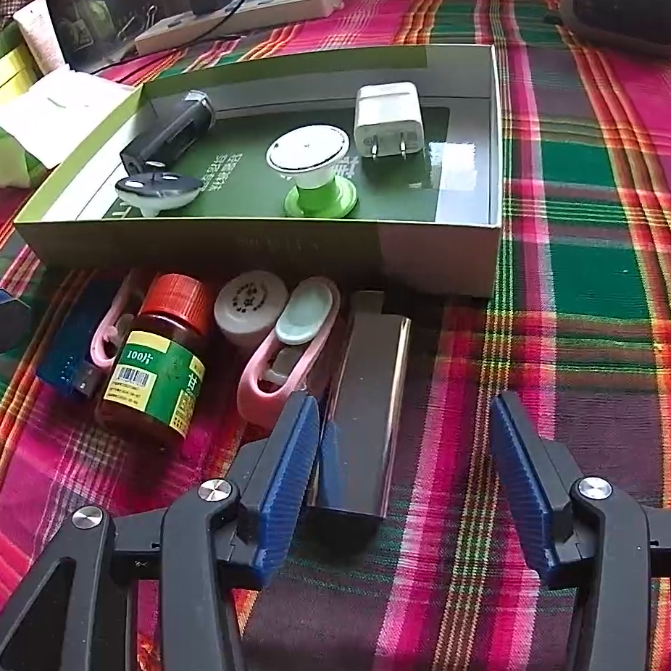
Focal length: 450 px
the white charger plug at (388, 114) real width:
3.1 centimeters
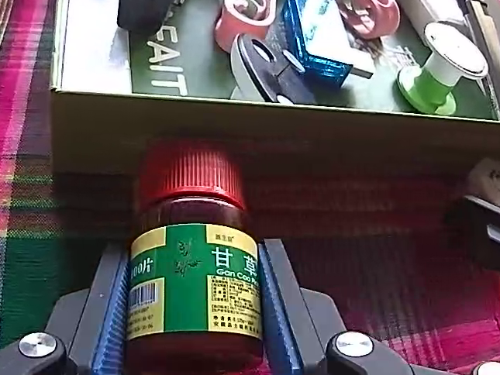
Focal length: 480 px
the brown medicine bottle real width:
3.0 centimeters
